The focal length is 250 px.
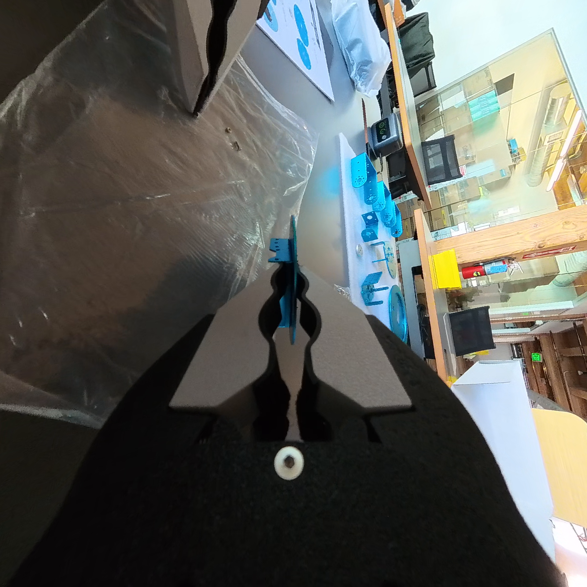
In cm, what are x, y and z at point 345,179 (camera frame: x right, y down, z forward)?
(8.1, -17.9, 38.8)

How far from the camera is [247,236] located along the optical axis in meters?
0.195

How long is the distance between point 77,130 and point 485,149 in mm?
5297

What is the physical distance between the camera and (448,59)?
13.959 ft

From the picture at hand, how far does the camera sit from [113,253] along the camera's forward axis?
0.386ft

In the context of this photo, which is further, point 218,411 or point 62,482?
point 62,482

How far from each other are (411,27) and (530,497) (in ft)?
12.199

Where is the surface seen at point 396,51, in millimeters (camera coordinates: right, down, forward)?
(637, -1502, 1529)

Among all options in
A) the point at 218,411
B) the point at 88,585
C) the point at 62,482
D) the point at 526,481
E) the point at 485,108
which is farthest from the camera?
the point at 485,108

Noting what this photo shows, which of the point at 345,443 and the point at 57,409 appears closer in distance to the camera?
the point at 345,443

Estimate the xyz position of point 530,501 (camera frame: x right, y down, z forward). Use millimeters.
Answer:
(553, 486, 575)

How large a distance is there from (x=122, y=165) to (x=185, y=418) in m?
0.132

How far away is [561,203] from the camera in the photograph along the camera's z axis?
3.485m

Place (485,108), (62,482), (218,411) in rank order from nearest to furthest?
(218,411), (62,482), (485,108)

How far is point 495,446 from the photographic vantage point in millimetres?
617

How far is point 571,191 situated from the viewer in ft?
11.306

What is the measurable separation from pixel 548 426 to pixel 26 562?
130.8 centimetres

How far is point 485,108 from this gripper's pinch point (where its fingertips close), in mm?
5652

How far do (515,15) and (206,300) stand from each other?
6568mm

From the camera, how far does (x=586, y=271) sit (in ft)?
12.011

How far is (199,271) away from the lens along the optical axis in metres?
0.154

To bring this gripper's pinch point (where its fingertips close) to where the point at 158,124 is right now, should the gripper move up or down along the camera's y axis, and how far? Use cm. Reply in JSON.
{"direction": "up", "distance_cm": 8.6}

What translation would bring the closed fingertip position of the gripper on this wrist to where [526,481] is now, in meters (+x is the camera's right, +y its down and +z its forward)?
(0.553, 0.459, 0.430)

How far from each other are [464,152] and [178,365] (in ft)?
17.402

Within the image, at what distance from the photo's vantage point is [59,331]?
3.86 inches

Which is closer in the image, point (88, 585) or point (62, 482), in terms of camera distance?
point (88, 585)

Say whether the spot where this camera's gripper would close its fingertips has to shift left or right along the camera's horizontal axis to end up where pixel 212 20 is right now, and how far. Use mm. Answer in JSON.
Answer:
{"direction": "left", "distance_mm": 44}
